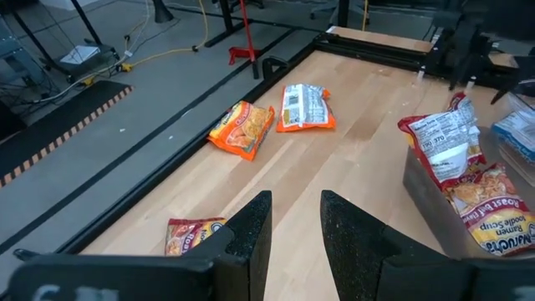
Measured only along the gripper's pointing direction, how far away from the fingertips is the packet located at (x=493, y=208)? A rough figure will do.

0.20 m

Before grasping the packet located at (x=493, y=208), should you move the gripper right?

yes

